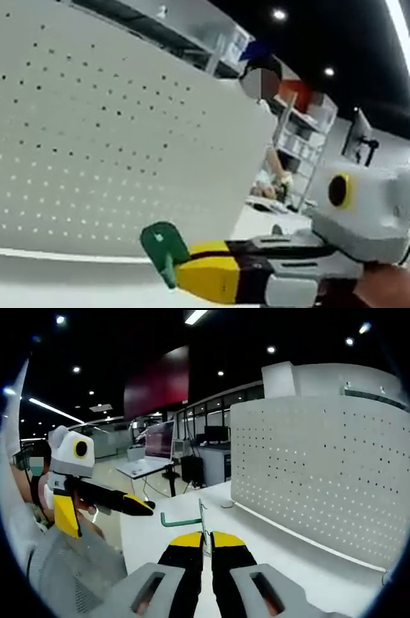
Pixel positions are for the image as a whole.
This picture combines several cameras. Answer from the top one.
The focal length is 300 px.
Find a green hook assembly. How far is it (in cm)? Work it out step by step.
Position in the image: (163, 250)
Edges: (151, 263), (183, 242)
Apparent size = sqrt((183 - 151)**2 + (263 - 242)**2) = 38 px
Actual size ~ 2.5 cm
Depth = focal length * actual size / apparent size = 300 * 2.5 / 38 = 19.7 cm
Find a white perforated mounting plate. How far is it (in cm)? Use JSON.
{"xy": [46, 130], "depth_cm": 37.3}
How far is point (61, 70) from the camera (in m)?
0.356
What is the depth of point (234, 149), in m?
0.613
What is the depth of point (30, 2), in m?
0.292
